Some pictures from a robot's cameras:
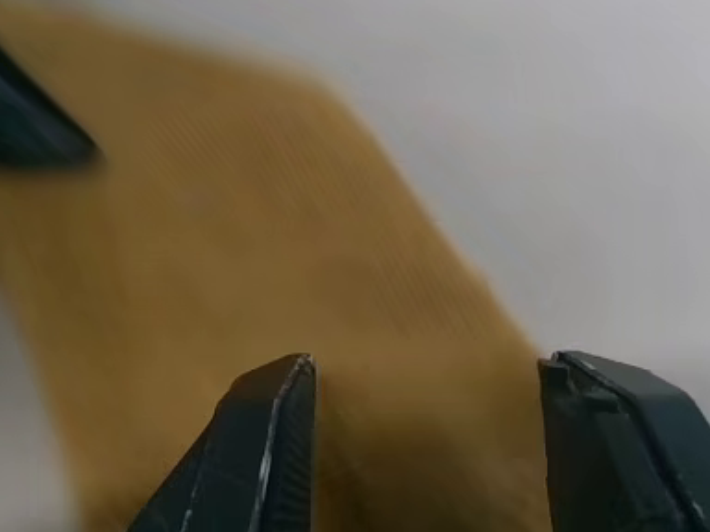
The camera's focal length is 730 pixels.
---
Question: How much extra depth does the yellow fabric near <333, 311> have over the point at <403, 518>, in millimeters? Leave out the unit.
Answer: 23

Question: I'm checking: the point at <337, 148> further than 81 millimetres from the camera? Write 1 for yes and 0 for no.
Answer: 1

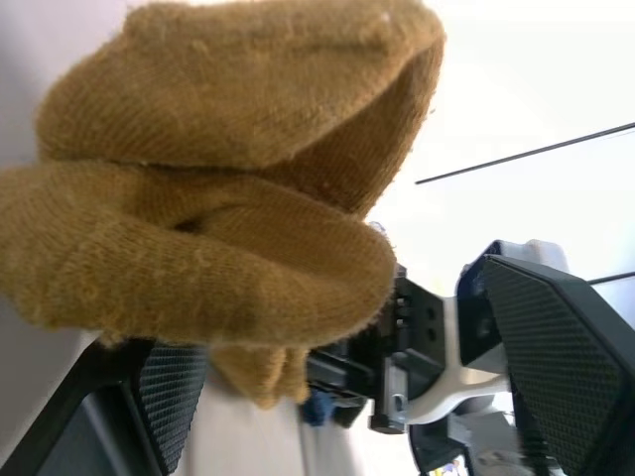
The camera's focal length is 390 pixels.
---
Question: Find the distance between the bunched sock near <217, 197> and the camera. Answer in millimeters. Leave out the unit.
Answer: 69

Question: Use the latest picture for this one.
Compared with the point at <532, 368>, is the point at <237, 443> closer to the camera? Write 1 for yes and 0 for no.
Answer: 0

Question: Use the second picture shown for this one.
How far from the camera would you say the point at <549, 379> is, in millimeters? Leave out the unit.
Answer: 71

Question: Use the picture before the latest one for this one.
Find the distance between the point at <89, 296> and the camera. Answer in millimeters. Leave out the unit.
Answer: 118

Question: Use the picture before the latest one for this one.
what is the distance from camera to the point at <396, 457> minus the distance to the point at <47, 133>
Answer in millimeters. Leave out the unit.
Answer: -33

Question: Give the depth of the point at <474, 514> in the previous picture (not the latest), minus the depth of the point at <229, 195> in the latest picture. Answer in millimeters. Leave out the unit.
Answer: 23

